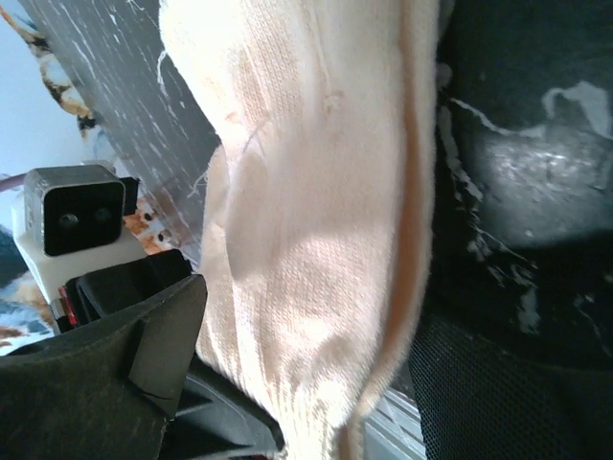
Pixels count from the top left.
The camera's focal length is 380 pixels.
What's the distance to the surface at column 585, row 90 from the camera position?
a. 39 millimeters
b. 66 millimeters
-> b
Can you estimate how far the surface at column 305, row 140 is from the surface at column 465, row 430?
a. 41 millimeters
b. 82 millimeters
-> b
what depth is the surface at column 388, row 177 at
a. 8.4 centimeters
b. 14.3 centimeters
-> a
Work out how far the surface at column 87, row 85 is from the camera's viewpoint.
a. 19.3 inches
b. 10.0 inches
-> a
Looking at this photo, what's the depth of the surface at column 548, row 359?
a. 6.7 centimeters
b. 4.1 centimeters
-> a
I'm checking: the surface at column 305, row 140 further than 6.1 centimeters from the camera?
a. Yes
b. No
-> a
